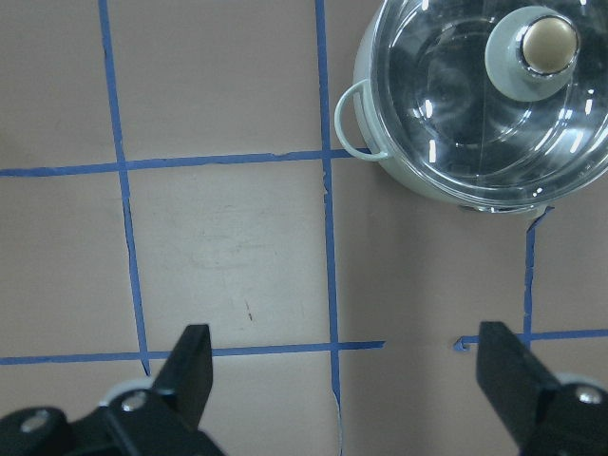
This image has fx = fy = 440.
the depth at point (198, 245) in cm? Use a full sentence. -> Point (198, 245) is at a depth of 53 cm.
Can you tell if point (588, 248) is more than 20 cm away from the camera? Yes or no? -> Yes.
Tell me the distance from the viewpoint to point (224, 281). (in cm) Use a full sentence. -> The z-distance from the camera to point (224, 281) is 54 cm.
